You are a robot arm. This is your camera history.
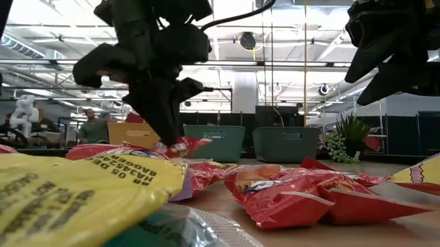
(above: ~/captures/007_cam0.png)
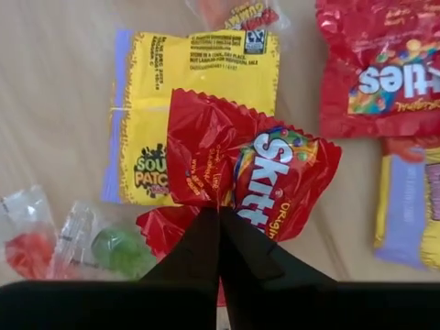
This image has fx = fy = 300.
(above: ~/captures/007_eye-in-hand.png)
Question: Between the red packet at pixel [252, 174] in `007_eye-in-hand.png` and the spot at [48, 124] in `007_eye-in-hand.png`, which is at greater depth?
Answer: The spot at [48, 124] in `007_eye-in-hand.png`

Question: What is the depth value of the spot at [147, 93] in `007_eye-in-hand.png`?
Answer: 13.3 cm

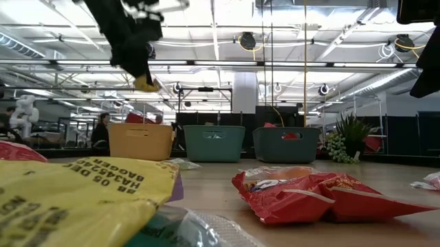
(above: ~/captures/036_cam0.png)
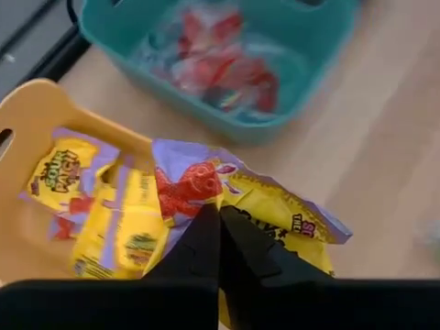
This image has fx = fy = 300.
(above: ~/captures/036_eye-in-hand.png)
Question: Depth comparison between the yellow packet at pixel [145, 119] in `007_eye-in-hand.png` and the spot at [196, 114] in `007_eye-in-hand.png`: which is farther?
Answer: The yellow packet at pixel [145, 119] in `007_eye-in-hand.png`

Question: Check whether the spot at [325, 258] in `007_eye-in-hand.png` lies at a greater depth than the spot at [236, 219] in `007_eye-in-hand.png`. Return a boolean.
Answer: True

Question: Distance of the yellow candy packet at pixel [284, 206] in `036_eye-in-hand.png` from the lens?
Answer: 11.3 cm

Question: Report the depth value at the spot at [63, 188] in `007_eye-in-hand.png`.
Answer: 14.2 cm

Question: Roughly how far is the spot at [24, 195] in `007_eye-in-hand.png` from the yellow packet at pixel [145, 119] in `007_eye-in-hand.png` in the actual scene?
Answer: 7.5 cm

